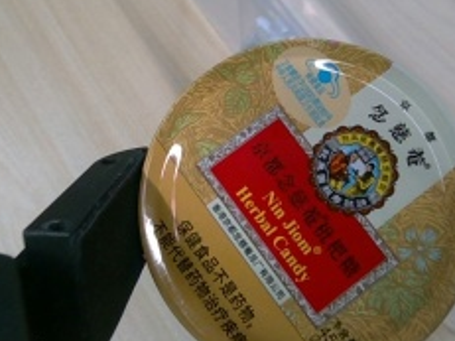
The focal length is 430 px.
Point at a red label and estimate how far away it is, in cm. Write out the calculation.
Pixel: (325, 251)
Opposite edges: (243, 145), (352, 285)
Size in the image = sqrt((352 - 243)**2 + (285 - 145)**2) = 177 px
Physical size ~ 3.0 cm
Depth = focal length * physical size / size in the image = 430 * 3.0 / 177 = 7.3 cm
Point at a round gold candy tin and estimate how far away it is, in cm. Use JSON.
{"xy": [310, 188], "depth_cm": 7.4}
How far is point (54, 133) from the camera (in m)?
0.26
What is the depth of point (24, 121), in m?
0.26
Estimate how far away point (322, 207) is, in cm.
7.3
